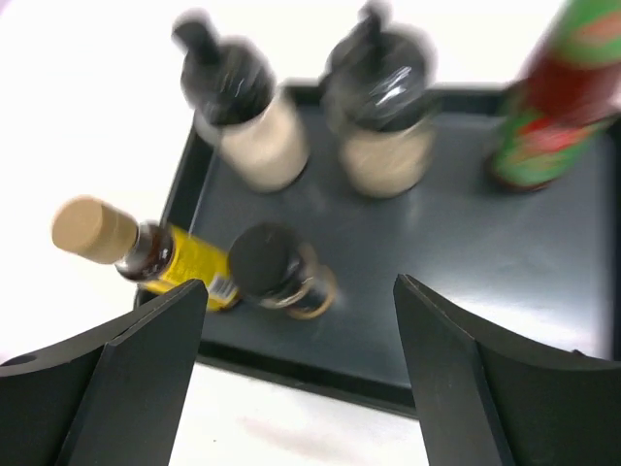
Is the surface at (512, 282) less than 13 centimetres out from the lens? (Y/N)
N
Guess how far the surface at (581, 324) is from the lens. [cm] A rough figure will do.
25
Ranking the surface at (60, 174) and the surface at (330, 334) by distance from the camera, which comes out farther?
surface at (60, 174)
Find the depth of the surface at (586, 149). [cm] A rough figure will do.
28
Let me know the depth of the surface at (310, 190). [cm] A rough figure will do.
32
How far is the surface at (110, 306) from me, looking through this camera (cm)? A rough figure will do.
33
For the log: distance between the surface at (586, 149) and the surface at (512, 282) (cm)? A rough figure will do.
12
